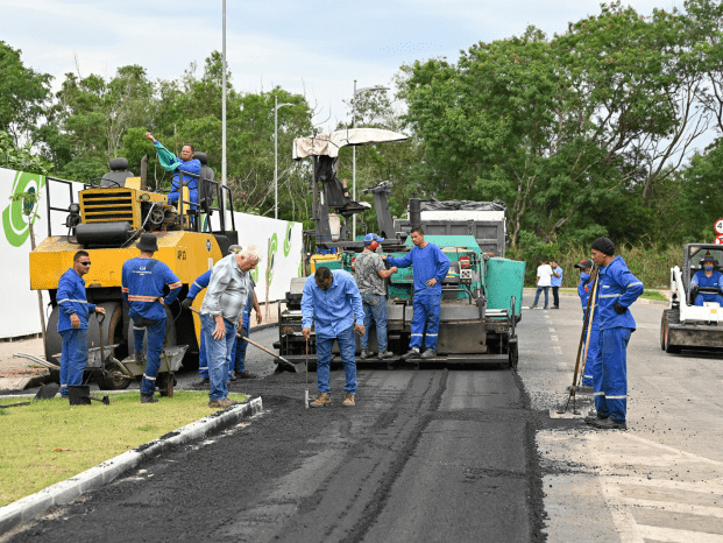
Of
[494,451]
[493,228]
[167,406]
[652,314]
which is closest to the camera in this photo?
[494,451]

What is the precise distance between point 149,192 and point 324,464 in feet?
22.4

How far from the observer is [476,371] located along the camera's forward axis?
13.2 m

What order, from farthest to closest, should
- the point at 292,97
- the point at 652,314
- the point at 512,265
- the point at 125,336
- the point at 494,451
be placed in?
1. the point at 292,97
2. the point at 652,314
3. the point at 512,265
4. the point at 125,336
5. the point at 494,451

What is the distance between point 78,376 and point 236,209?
40379 mm

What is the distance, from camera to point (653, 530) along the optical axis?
5365 millimetres

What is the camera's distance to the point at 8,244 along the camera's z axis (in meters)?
17.0

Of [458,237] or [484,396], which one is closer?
[484,396]

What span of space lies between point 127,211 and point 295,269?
78.5 feet

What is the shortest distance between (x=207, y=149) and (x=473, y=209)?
98.7 feet

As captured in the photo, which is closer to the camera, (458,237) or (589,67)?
(458,237)

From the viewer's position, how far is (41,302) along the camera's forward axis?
12.9 m

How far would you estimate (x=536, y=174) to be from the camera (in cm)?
4943

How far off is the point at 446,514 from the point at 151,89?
59.5 m

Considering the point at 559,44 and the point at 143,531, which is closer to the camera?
the point at 143,531

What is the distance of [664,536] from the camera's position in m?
5.26

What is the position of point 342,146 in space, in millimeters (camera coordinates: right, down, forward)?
(-314, -2103, 14950)

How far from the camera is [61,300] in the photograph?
32.5 feet

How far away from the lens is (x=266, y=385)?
38.5ft

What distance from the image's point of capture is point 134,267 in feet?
33.7

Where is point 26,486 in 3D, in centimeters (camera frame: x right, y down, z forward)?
(-221, 142, 583)

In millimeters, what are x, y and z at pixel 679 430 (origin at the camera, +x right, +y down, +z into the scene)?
(3108, 1554, 8768)

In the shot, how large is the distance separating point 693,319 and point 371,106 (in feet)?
182
